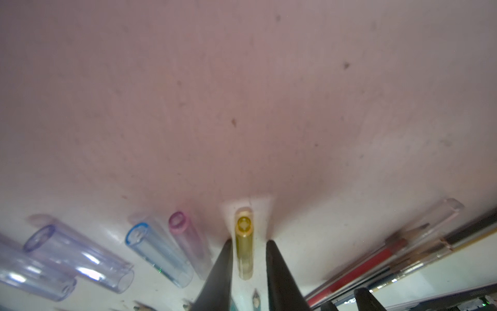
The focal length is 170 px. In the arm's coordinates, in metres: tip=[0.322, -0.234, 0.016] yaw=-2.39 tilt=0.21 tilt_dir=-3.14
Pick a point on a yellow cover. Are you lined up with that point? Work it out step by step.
Yellow cover: at (244, 261)
Spot straight below the gripper: (249, 251)
Error right in the picture ≈ -0.003 m
Error up in the picture ≈ -0.004 m
Picture right, in the arm's axes = (cos(yaw), sin(yaw)) = (cos(-2.39), sin(-2.39)) = (-0.731, -0.683)
Picture up, in the arm's axes = (-sin(yaw), cos(yaw)) = (0.683, -0.731)
Move = error right × picture right + error up × picture up = -0.003 × (-0.731, -0.683) + (-0.004) × (0.683, -0.731) = (-0.001, 0.005) m
New position = tip + move = (0.322, -0.234) + (-0.001, 0.005) = (0.321, -0.229) m
Distance to move = √((-0.001)² + 0.005²) = 0.005 m
Lined up (within 0.02 m)? 0.005 < 0.02, so yes
